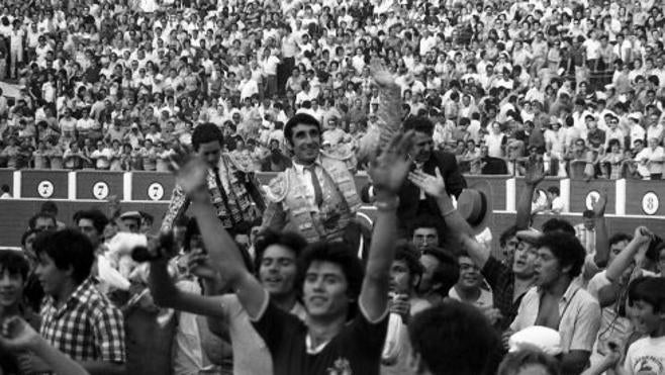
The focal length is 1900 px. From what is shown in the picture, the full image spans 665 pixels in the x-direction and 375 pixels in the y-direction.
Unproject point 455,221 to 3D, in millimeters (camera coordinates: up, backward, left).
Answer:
(-167, -9227, -596)

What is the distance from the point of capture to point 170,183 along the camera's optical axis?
98.8ft

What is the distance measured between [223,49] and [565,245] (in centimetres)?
3006

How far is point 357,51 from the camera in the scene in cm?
3634

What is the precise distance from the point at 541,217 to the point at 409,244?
17.4m

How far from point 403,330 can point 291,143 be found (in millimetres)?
2577

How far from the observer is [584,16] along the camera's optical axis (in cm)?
3509

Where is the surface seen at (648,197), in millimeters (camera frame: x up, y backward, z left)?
(-145, -27344, -4545)

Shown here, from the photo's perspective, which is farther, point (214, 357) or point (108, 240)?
point (108, 240)

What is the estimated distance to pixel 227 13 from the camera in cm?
4119

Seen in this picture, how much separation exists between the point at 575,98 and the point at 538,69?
2.24 m

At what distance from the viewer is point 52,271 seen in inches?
296

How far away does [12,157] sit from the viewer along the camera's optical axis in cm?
3222

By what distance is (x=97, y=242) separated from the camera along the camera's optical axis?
10.3 m

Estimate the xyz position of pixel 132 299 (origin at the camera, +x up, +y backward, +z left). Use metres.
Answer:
(-0.52, -8.83, 0.93)

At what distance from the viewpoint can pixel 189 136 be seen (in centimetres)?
3136

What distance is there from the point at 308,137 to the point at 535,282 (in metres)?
1.55

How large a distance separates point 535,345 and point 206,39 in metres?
33.0

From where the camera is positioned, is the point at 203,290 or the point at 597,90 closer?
the point at 203,290

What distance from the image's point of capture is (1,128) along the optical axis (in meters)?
34.5

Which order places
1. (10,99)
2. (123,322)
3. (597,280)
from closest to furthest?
(123,322) < (597,280) < (10,99)

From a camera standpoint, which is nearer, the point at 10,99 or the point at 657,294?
the point at 657,294

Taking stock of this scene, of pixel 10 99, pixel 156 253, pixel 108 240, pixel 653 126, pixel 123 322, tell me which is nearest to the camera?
pixel 156 253
